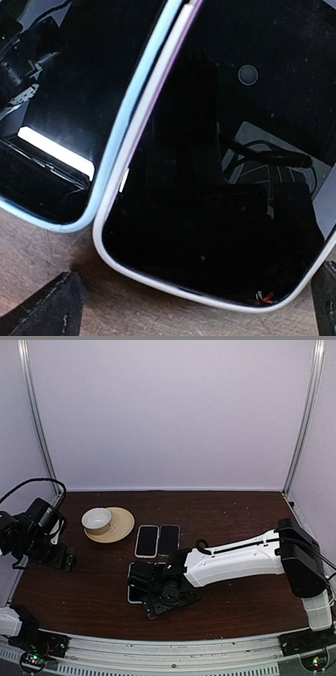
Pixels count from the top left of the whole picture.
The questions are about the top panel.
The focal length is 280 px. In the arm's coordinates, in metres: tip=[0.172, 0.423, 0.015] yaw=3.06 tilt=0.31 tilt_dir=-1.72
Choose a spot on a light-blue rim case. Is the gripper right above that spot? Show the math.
Light-blue rim case: at (32, 77)
Where the gripper would land: (198, 285)
Gap right in the image: about -0.048 m
Gap up in the image: about 0.073 m
Image right, in the arm's axes = (cos(yaw), sin(yaw)) = (cos(3.06), sin(3.06)) = (-0.997, 0.082)
Image up, in the arm's axes = (-sin(yaw), cos(yaw)) = (-0.082, -0.997)
Move = gap right * image right + gap up * image up = -0.048 * (-0.997, 0.082) + 0.073 * (-0.082, -0.997) = (0.042, -0.077) m
Target = tip + move = (0.172, 0.423) + (0.042, -0.077) = (0.214, 0.346) m
Distance to move = sqrt(0.042^2 + (-0.077)^2) = 0.088 m
Lined up (within 0.02 m)? 0.088 >= 0.02, so no
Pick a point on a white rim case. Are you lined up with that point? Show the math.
White rim case: at (273, 119)
Where the gripper would land: (198, 285)
Gap right in the image: about 0.024 m
Gap up in the image: about 0.059 m
Image right, in the arm's axes = (cos(yaw), sin(yaw)) = (cos(3.06), sin(3.06)) = (-0.997, 0.082)
Image up, in the arm's axes = (-sin(yaw), cos(yaw)) = (-0.082, -0.997)
Move = gap right * image right + gap up * image up = 0.024 * (-0.997, 0.082) + 0.059 * (-0.082, -0.997) = (-0.029, -0.057) m
Target = tip + move = (0.172, 0.423) + (-0.029, -0.057) = (0.143, 0.366) m
Distance to move = sqrt((-0.029)^2 + (-0.057)^2) = 0.064 m
Lined up (within 0.02 m)? 0.064 >= 0.02, so no
